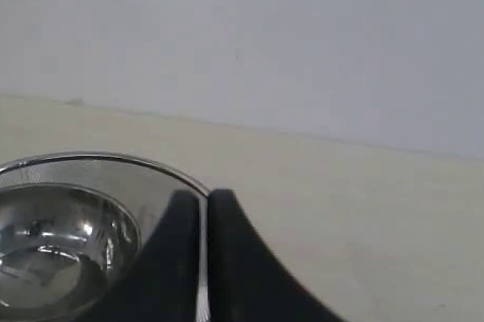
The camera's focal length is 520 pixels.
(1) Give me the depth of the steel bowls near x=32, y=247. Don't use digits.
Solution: thirty-five centimetres
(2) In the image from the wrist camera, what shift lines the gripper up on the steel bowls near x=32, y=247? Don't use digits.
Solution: left by eleven centimetres, down by fifteen centimetres
